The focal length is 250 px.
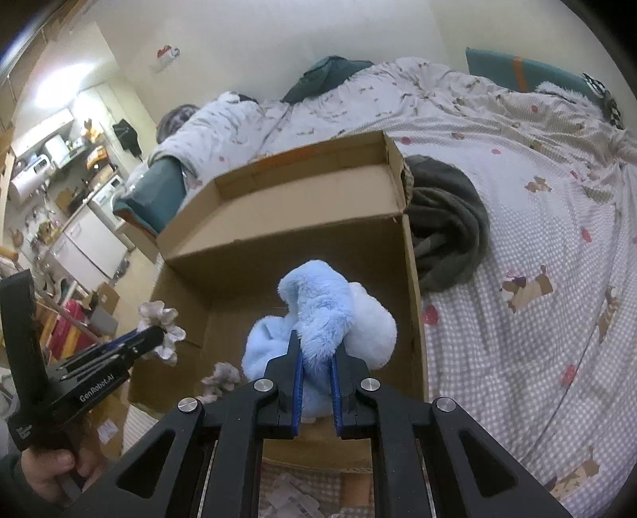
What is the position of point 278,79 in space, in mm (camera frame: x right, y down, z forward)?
(-236, -1219, 1140)

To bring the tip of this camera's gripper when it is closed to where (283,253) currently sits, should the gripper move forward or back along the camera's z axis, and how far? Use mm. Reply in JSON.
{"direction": "forward", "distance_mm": 110}

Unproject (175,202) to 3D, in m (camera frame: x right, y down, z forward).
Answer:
(-0.409, -0.214, 0.602)

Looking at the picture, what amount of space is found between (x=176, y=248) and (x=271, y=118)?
95.8cm

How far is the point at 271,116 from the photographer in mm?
961

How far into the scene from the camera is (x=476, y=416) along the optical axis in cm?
16.0

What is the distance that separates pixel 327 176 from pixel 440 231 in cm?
16.9

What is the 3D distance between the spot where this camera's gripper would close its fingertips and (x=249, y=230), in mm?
155

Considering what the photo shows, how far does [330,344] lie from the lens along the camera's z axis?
0.340 feet

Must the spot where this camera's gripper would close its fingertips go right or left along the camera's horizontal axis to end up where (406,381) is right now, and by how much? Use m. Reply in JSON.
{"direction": "right", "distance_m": 0.084}

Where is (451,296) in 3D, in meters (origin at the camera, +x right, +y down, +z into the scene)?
(0.151, 0.023, 0.243)

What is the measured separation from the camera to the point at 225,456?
0.152 feet

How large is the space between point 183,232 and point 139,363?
0.19m

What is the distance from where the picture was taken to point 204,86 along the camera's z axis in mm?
1122

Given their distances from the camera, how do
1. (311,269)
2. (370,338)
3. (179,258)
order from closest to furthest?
(370,338)
(311,269)
(179,258)

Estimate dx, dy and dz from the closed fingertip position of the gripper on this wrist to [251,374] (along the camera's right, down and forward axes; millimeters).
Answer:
(-40, 22, 5)

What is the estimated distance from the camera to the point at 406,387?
0.20 m

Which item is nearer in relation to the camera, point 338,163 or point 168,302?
point 168,302

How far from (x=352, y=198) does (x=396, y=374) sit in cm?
17.6

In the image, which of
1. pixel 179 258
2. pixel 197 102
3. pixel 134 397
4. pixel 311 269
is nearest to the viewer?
pixel 311 269

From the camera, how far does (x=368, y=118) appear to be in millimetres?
737

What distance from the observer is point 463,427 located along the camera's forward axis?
2.08 inches

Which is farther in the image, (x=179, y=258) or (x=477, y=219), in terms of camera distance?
(x=179, y=258)

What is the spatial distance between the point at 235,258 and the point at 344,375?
0.662 ft

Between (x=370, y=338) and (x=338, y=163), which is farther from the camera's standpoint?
(x=338, y=163)

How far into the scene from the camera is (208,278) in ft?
0.97

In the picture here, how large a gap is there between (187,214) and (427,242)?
0.33m
